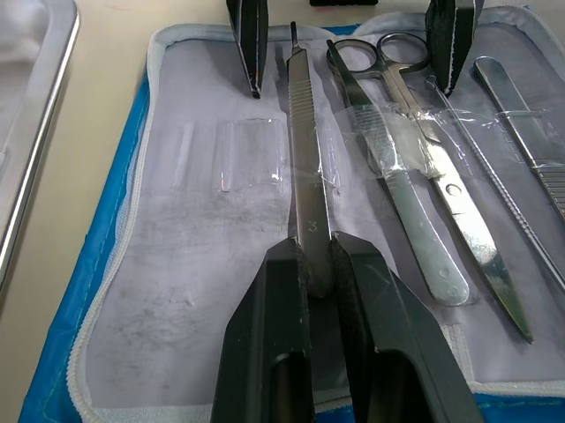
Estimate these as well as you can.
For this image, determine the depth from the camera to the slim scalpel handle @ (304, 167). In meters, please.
0.118
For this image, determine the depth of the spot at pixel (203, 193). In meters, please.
0.118
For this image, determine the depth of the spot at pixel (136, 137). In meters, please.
0.127
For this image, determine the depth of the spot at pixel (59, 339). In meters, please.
0.089
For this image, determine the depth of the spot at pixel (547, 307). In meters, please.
0.094
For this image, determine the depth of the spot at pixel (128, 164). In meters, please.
0.121
